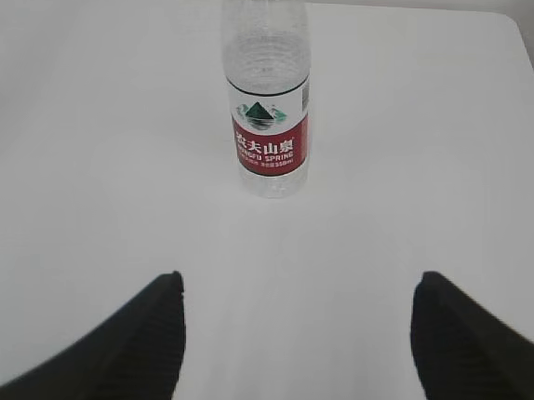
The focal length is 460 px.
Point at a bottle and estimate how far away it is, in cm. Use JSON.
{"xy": [268, 92], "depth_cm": 31.9}
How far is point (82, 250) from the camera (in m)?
0.38
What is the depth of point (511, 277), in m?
0.37
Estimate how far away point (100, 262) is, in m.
0.37
